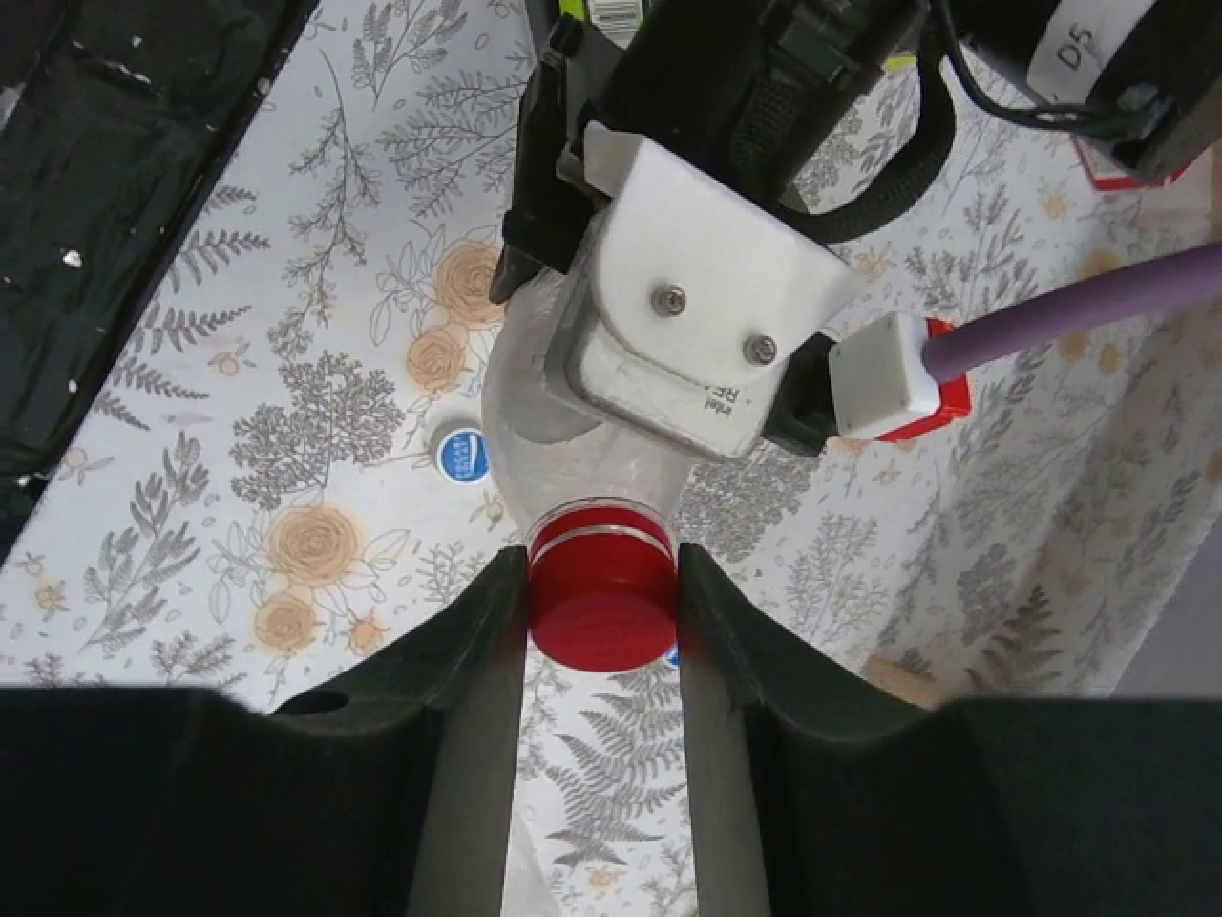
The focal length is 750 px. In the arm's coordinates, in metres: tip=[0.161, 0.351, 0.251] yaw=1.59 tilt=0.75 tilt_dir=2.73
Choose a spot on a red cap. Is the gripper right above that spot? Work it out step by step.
Red cap: pixel (602, 608)
Spot straight below the gripper: (604, 563)
Error right in the image ≈ -0.004 m
Error up in the image ≈ -0.006 m
Image right, in the arm's axes = (cos(yaw), sin(yaw)) = (cos(1.59), sin(1.59)) = (-0.019, 1.000)
Image up, in the arm's axes = (-sin(yaw), cos(yaw)) = (-1.000, -0.019)
Move = error right * image right + error up * image up = -0.004 * (-0.019, 1.000) + (-0.006) * (-1.000, -0.019) = (0.006, -0.004) m
Goal = tip + move = (0.161, 0.351) + (0.006, -0.004) = (0.167, 0.347) m
Distance to move = sqrt(0.006^2 + (-0.004)^2) = 0.007 m
Lined up (within 0.02 m)? 0.007 < 0.02, so yes
